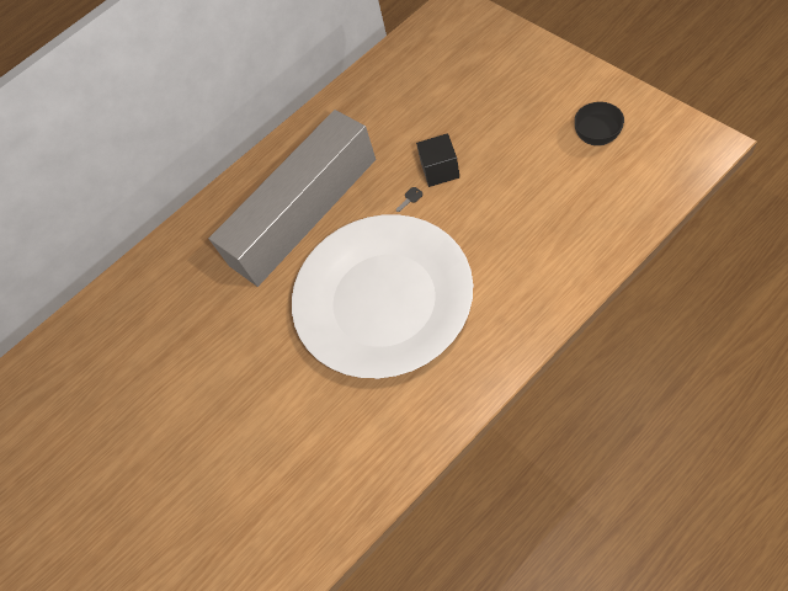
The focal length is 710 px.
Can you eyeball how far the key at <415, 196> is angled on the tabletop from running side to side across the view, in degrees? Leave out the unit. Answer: 45
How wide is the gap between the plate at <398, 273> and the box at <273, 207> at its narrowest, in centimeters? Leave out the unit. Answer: 4.1
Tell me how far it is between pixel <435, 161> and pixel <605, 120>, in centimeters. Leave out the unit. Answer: 25.3
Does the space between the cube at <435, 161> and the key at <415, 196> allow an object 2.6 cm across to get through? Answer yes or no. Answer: no
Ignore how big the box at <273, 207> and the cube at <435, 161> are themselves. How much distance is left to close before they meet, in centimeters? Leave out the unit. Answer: 6.8
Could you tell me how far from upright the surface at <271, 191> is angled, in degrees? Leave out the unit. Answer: 90
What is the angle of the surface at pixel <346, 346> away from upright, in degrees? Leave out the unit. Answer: 69
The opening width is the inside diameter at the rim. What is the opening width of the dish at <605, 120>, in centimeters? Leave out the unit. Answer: 6.4
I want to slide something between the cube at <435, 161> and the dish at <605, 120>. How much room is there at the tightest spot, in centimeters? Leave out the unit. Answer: 17.1
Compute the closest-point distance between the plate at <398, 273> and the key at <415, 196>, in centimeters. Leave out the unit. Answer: 3.1
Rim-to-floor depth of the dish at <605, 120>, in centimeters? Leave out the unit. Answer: 1.9
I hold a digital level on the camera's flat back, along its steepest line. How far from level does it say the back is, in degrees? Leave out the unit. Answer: 30
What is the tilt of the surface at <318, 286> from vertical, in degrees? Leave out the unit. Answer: 65
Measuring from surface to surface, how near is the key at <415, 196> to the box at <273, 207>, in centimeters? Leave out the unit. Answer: 7.7
